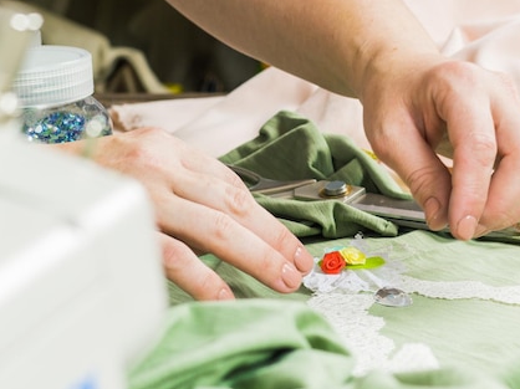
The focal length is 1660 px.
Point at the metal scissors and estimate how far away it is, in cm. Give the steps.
Location: (345, 195)
Edges: (228, 165), (516, 235)
Size in pixels = sqrt((516 - 228)^2 + (235 - 165)^2) = 296 px
Actual size: about 16.2 cm
Distance = focal length * actual size / size in pixels = 1660 * 16.2 / 296 = 90.9 cm
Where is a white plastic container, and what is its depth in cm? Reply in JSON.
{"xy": [44, 92], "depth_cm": 83.7}
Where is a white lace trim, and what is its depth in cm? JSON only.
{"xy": [416, 356], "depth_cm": 72.8}
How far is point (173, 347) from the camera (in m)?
0.639
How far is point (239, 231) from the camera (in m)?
0.770
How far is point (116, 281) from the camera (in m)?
0.505
